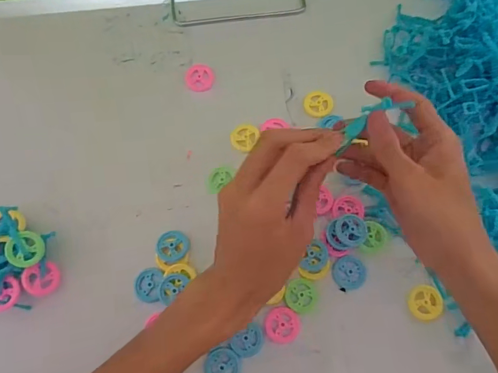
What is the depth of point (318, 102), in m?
0.406
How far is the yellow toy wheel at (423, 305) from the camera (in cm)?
34.8
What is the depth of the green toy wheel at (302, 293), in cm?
35.2
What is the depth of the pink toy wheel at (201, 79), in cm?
41.7
